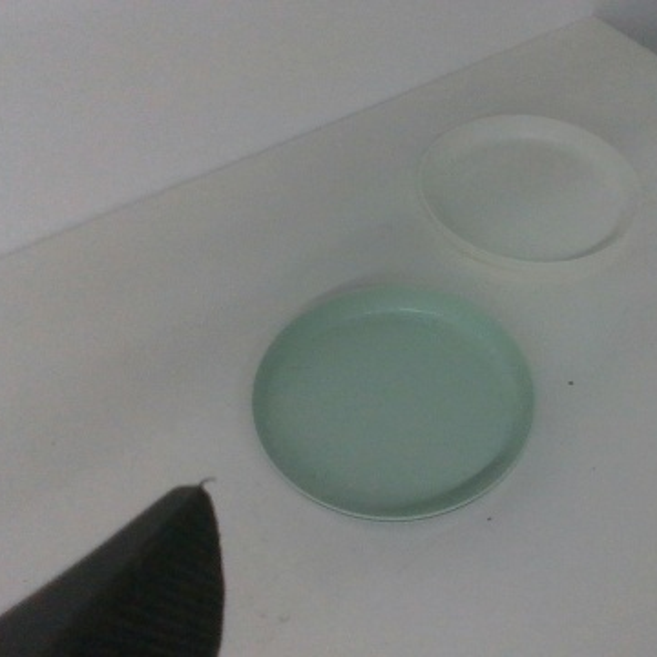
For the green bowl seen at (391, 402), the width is 184 mm.
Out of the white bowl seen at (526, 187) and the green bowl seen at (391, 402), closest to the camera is the green bowl.
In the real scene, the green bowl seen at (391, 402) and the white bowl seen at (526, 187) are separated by 251 mm, point to point.
